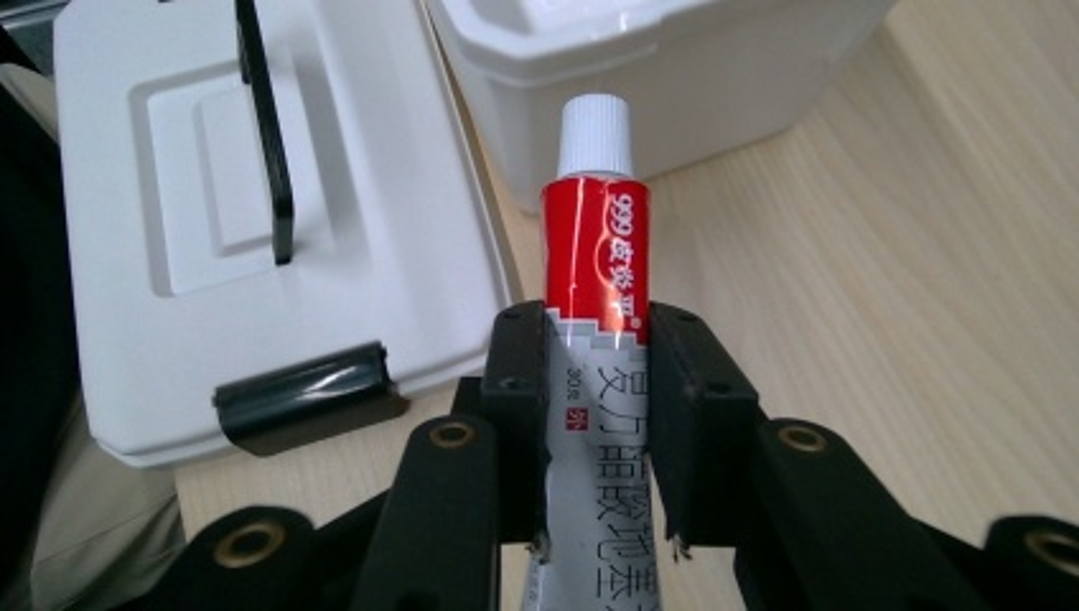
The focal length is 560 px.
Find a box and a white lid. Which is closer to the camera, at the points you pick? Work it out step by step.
Box: at (721, 67), depth ≈ 19.4 cm
White lid: at (594, 154), depth ≈ 10.6 cm
Compare the depths: 10.6 < 19.4
Closer: white lid
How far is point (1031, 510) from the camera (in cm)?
23.7
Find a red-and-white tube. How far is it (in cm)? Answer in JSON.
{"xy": [594, 568], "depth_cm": 8.4}
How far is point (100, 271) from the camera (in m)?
0.236
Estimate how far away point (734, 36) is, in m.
0.177
